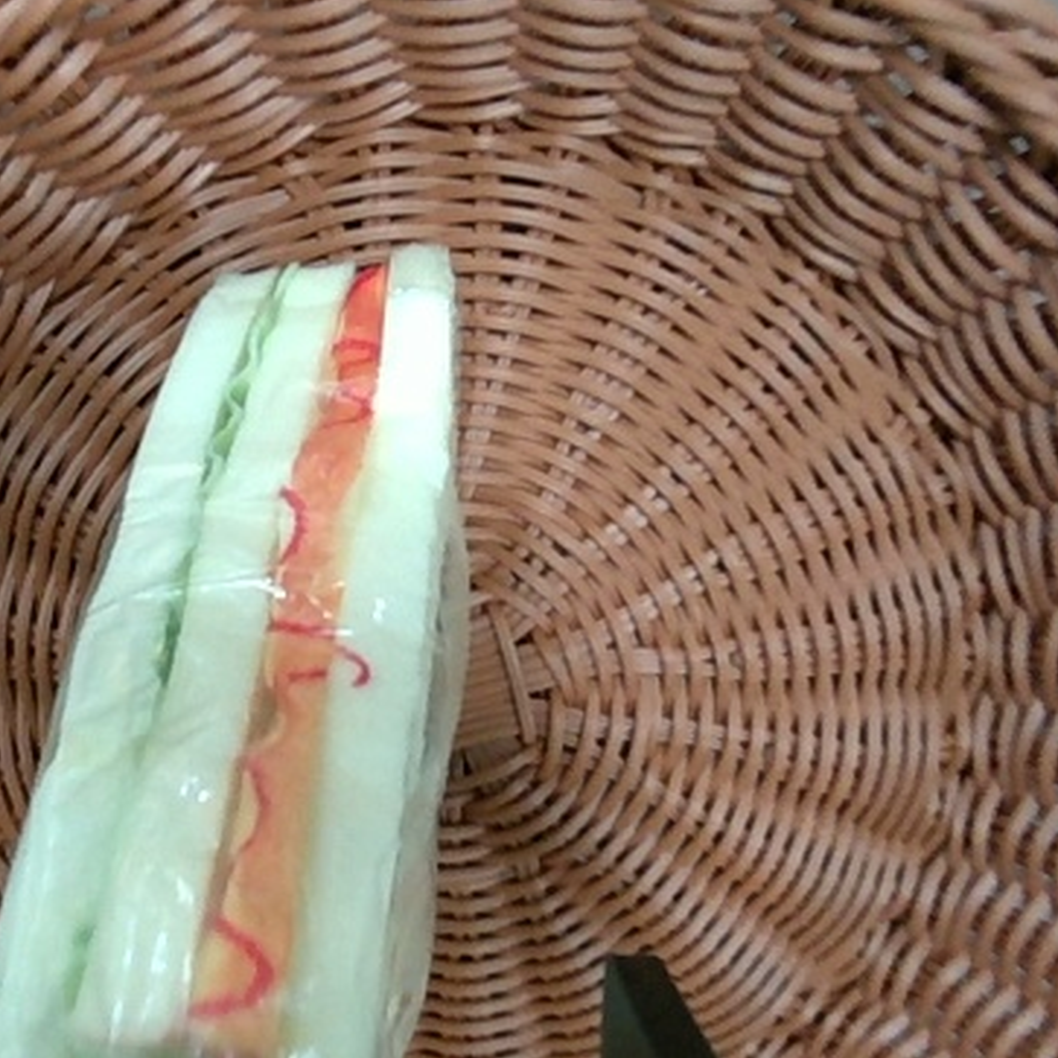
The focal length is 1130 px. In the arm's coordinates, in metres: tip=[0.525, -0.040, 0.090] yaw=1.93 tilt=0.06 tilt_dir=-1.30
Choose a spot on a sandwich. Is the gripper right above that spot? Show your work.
Sandwich: at (255, 773)
Spot straight below the gripper: (279, 971)
Error right in the image ≈ 0.000 m
Error up in the image ≈ 0.033 m
Image right, in the arm's axes = (cos(yaw), sin(yaw)) = (cos(1.93), sin(1.93)) = (-0.352, 0.936)
Image up, in the arm's axes = (-sin(yaw), cos(yaw)) = (-0.936, -0.352)
Move = error right · image right + error up · image up = 0.000 · (-0.352, 0.936) + 0.033 · (-0.936, -0.352) = (-0.031, -0.012) m
New position = tip + move = (0.525, -0.040) + (-0.031, -0.012) = (0.494, -0.052) m
Distance to move = √((-0.031)² + (-0.012)²) = 0.033 m
Lined up (within 0.02 m)? 0.033 ≥ 0.02, so no
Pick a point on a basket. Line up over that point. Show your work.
Basket: at (820, 479)
Spot straight below the gripper: (279, 971)
Error right in the image ≈ 0.098 m
Error up in the image ≈ 0.067 m
Image right, in the arm's axes = (cos(yaw), sin(yaw)) = (cos(1.93), sin(1.93)) = (-0.352, 0.936)
Image up, in the arm's axes = (-sin(yaw), cos(yaw)) = (-0.936, -0.352)
Move = error right · image right + error up · image up = 0.098 · (-0.352, 0.936) + 0.067 · (-0.936, -0.352) = (-0.097, 0.068) m
New position = tip + move = (0.525, -0.040) + (-0.097, 0.068) = (0.428, 0.028) m
Distance to move = √((-0.097)² + 0.068²) = 0.118 m
Lined up before the move (within 0.02 m)? 0.118 ≥ 0.02, so no
